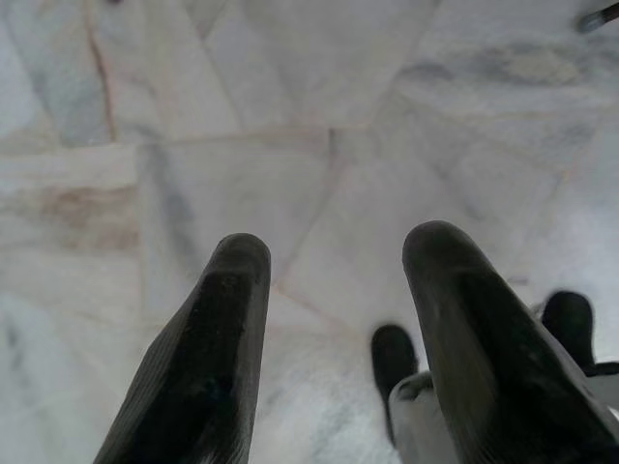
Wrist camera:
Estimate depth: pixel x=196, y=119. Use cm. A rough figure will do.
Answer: ~69 centimetres
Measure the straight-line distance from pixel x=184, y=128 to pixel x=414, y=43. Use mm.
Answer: ~421 millimetres
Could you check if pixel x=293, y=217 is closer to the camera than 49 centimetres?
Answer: No
